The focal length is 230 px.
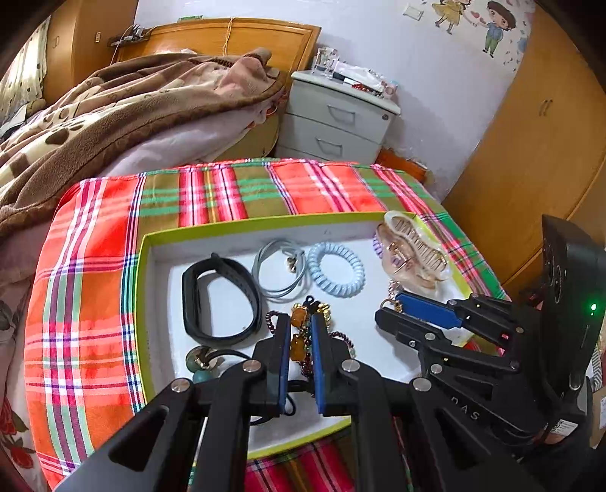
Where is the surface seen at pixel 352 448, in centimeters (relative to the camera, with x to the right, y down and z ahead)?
(3.4, 12.3, 11.3)

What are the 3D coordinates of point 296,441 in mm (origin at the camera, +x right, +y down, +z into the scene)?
(-2, 90, 90)

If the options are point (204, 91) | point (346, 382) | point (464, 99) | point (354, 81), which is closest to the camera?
point (346, 382)

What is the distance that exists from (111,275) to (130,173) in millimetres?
253

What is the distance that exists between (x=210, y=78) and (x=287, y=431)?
100.1 cm

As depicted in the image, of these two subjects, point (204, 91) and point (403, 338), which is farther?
point (204, 91)

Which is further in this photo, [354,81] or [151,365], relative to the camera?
[354,81]

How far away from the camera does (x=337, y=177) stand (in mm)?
301

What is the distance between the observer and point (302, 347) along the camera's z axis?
0.124 meters

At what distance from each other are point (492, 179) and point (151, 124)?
1.301m

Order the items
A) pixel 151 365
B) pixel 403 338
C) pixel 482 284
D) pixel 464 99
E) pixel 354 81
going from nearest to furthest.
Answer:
pixel 151 365, pixel 403 338, pixel 482 284, pixel 354 81, pixel 464 99

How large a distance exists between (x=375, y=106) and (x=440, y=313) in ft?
2.542

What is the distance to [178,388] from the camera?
6.3 cm

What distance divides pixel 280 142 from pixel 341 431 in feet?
2.980

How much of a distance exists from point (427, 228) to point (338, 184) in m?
0.128

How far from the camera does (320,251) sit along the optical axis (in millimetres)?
206

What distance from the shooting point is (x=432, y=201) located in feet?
1.177

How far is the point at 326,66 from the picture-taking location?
627mm

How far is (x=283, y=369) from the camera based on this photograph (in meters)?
0.080

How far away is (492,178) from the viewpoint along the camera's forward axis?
31.11 inches

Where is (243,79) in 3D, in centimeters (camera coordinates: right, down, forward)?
(-17.5, -56.5, 55.3)

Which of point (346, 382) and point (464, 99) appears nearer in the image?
point (346, 382)

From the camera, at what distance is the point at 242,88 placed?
543mm
